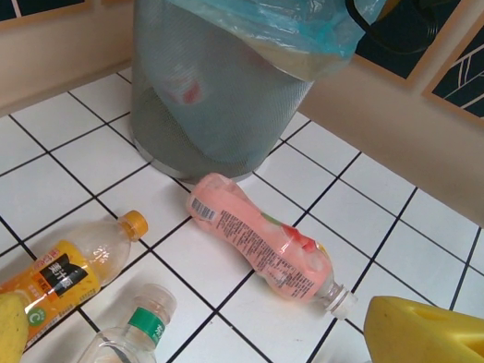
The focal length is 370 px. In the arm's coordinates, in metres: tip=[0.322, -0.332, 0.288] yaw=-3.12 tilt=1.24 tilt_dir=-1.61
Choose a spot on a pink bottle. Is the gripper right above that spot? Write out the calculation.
Pink bottle: at (261, 243)
Spot straight below the gripper: below the picture
Error right in the picture ≈ 0.112 m
Error up in the picture ≈ 0.181 m
Picture right, in the arm's axes = (cos(yaw), sin(yaw)) = (cos(-3.12), sin(-3.12)) = (-1.000, -0.022)
Picture up, in the arm's axes = (-sin(yaw), cos(yaw)) = (0.022, -1.000)
Move = error right × picture right + error up × picture up = 0.112 × (-1.000, -0.022) + 0.181 × (0.022, -1.000) = (-0.108, -0.183) m
Goal = tip + move = (0.322, -0.332) + (-0.108, -0.183) = (0.214, -0.515) m
Distance to move = √((-0.108)² + (-0.183)²) = 0.212 m
Lined up (within 0.02 m)? 0.212 ≥ 0.02, so no
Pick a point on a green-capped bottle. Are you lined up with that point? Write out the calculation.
Green-capped bottle: at (132, 344)
Spot straight below the gripper: below the picture
Error right in the picture ≈ -0.009 m
Error up in the picture ≈ 0.087 m
Picture right, in the arm's axes = (cos(yaw), sin(yaw)) = (cos(-3.12), sin(-3.12)) = (-1.000, -0.022)
Picture up, in the arm's axes = (-sin(yaw), cos(yaw)) = (0.022, -1.000)
Move = error right × picture right + error up × picture up = -0.009 × (-1.000, -0.022) + 0.087 × (0.022, -1.000) = (0.011, -0.087) m
Goal = tip + move = (0.322, -0.332) + (0.011, -0.087) = (0.333, -0.419) m
Distance to move = √(0.011² + (-0.087)²) = 0.088 m
Lined up (within 0.02 m)? 0.088 ≥ 0.02, so no
